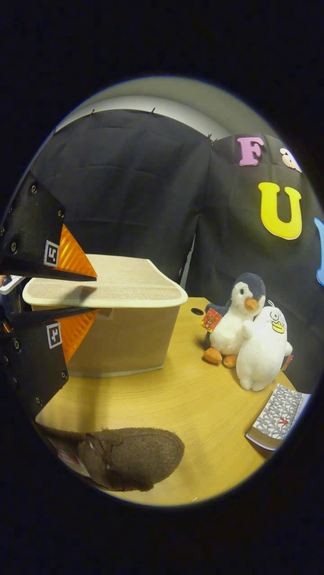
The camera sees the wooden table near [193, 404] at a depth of 0.177 m.
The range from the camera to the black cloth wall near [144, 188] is 0.775 m.
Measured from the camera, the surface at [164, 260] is 0.959 m away.
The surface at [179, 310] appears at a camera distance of 0.515 m.
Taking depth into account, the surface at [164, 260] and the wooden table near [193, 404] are 0.870 m apart.
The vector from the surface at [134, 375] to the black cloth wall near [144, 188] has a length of 0.974 m.
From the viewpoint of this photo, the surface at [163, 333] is 0.207 m away.
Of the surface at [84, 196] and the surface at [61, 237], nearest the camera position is the surface at [61, 237].
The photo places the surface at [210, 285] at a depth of 0.799 m.
